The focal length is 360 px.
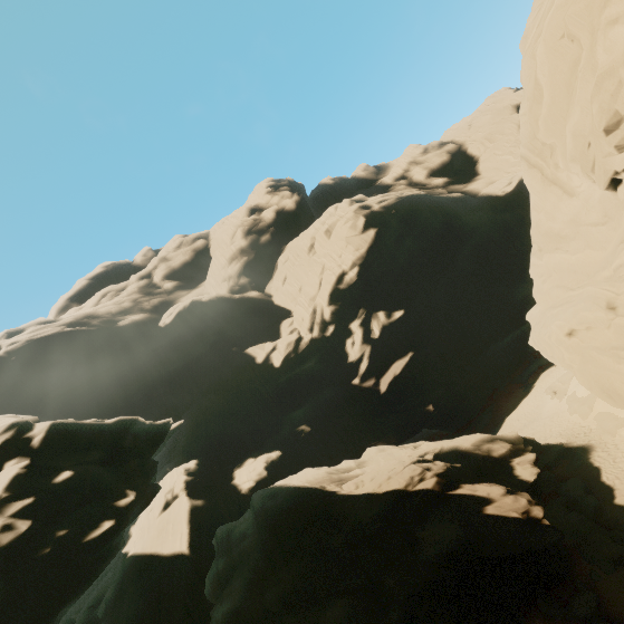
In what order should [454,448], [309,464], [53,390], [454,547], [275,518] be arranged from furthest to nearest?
1. [53,390]
2. [309,464]
3. [454,448]
4. [275,518]
5. [454,547]

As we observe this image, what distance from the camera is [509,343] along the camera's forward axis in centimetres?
5414

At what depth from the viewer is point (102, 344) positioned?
6307 centimetres

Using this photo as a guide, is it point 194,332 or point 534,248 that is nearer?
point 534,248

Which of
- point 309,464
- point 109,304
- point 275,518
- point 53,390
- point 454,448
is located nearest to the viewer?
point 275,518

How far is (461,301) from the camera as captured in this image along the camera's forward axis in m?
54.6

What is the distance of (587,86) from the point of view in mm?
18496

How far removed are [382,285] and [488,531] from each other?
42.8 metres

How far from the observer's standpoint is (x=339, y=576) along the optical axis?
1621 centimetres

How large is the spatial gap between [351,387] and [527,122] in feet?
119

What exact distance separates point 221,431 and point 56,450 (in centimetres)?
3643

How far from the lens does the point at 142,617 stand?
2926 centimetres

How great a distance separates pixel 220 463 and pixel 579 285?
41756mm

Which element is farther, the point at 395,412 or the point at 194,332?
the point at 194,332

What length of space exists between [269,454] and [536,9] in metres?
46.6

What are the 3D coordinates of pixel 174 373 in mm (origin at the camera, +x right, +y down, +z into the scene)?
(-23430, 10421, 61025)

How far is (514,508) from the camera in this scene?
49.4 ft

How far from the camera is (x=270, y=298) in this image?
66087 mm

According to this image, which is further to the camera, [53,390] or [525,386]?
[53,390]

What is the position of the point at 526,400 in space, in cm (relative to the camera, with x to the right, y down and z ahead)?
(2669, 1095, 4468)

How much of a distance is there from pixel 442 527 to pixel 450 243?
51.1 metres

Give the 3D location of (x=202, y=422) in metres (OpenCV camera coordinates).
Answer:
(-15.56, 15.67, 50.94)

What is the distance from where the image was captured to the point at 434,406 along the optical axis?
4727 centimetres
